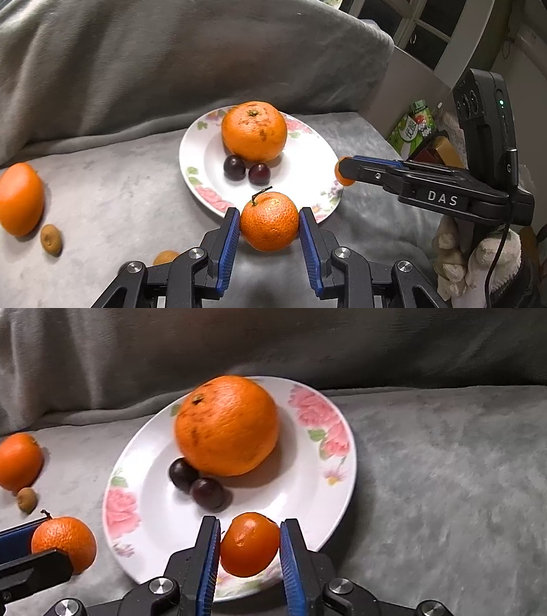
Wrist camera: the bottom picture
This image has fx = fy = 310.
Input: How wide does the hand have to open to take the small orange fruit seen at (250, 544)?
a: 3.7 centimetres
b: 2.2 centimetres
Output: b
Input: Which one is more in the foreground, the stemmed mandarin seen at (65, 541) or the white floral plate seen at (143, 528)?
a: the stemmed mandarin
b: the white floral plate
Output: a
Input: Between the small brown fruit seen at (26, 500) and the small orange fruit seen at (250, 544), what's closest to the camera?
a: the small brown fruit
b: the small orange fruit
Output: b
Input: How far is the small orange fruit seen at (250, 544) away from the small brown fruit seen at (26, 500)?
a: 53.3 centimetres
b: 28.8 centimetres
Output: b
